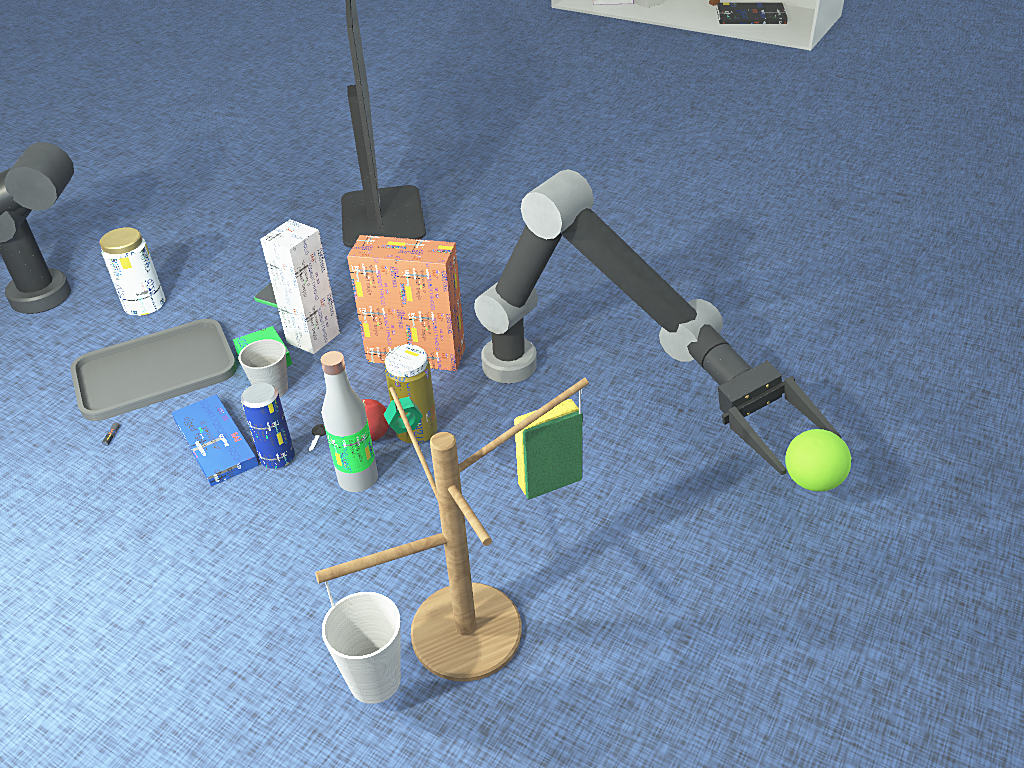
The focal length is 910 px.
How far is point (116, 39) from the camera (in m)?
2.779
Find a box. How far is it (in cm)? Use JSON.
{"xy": [214, 440], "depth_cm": 140.3}
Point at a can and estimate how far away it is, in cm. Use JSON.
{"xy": [268, 425], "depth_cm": 132.1}
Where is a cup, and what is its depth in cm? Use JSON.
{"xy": [362, 636], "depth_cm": 105.2}
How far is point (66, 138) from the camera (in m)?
2.273
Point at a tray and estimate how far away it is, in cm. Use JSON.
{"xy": [151, 369], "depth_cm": 157.0}
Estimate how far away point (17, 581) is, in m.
1.242
